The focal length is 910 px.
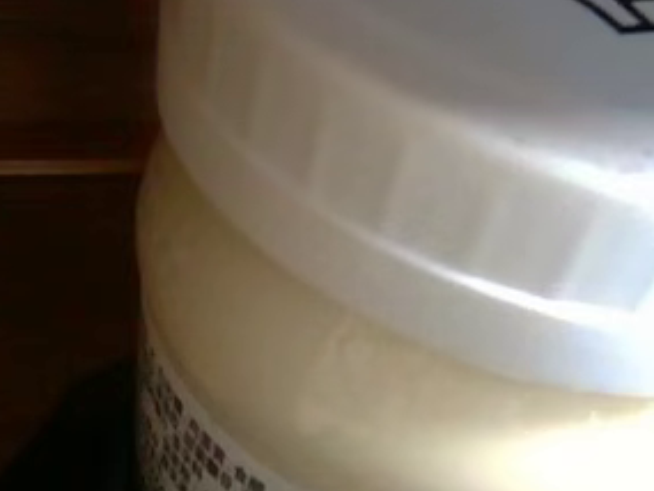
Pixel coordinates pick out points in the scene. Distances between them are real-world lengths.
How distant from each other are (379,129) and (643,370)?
0.02 m

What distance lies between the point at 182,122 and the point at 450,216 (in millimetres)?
19

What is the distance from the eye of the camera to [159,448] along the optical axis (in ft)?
0.23

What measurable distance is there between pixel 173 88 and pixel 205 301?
1.4 cm

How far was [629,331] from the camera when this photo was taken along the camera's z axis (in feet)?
0.17

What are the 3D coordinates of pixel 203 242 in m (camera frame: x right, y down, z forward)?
(-0.008, 0.000, 0.060)

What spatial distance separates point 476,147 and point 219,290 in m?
0.02

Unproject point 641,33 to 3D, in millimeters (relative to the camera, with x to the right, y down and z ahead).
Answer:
(19, -13, 57)

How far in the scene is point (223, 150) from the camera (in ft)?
0.18

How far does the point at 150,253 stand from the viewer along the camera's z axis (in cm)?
6.6

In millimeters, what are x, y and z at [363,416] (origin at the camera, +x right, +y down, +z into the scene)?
(2, 11, 56)

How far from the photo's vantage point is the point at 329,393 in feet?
0.19

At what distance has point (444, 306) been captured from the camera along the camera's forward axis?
52 millimetres

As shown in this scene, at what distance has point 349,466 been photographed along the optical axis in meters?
0.06

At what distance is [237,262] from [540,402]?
0.068 feet

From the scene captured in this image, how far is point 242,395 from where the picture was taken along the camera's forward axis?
2.35 inches

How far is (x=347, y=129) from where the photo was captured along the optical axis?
0.05 m
